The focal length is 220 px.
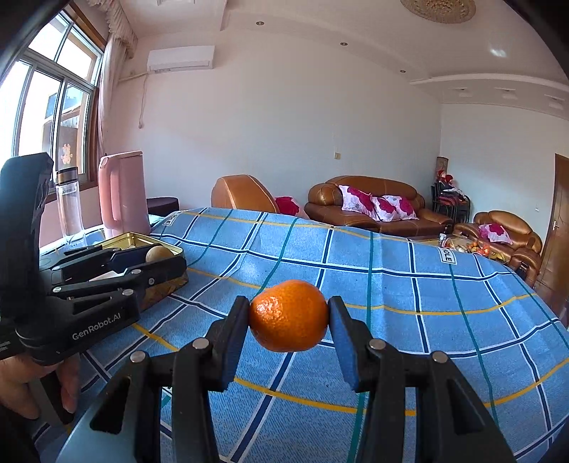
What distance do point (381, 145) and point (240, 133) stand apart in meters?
2.118

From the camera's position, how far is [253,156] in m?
2.423

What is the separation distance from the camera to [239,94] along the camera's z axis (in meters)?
2.075

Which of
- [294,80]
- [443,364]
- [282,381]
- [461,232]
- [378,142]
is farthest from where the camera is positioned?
[378,142]

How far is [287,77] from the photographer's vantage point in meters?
2.154

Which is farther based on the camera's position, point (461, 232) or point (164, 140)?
point (461, 232)

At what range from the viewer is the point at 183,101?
1887mm

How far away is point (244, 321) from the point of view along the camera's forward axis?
0.100 meters

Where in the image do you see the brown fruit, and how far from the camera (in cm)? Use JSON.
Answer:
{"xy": [159, 253], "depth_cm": 16.1}

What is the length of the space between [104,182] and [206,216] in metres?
0.258

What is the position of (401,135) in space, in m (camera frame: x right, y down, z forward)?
(1.908, -1.836, 2.950)

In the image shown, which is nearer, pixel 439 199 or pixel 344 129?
pixel 344 129

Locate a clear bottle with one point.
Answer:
(69,204)

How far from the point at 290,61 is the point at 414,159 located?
263.1 cm

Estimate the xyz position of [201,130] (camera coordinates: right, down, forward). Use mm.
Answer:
(-972, -1306, 2108)

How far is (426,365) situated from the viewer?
0.198 ft

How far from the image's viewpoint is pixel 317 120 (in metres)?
2.498

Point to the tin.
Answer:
(168, 285)

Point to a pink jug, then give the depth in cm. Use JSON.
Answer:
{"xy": [122, 194], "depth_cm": 39.4}

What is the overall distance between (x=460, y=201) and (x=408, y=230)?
5.521 feet

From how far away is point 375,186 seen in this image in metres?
2.798
